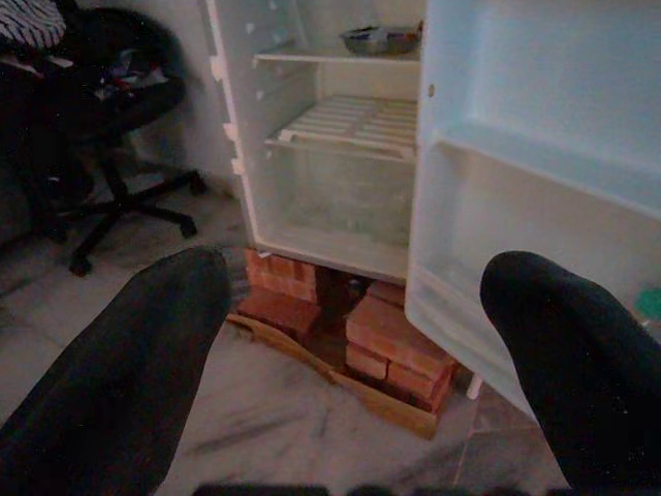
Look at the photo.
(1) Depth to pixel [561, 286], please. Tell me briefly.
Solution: Pixel [561, 286] has a depth from the camera of 77 millimetres.
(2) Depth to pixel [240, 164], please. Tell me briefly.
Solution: Pixel [240, 164] has a depth from the camera of 878 millimetres.
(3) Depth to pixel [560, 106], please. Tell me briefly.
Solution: Pixel [560, 106] has a depth from the camera of 448 millimetres.
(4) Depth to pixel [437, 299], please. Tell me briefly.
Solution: Pixel [437, 299] has a depth from the camera of 661 millimetres.
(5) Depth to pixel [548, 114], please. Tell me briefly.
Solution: Pixel [548, 114] has a depth from the camera of 461 millimetres.
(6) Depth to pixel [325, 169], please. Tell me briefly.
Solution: Pixel [325, 169] has a depth from the camera of 930 millimetres.
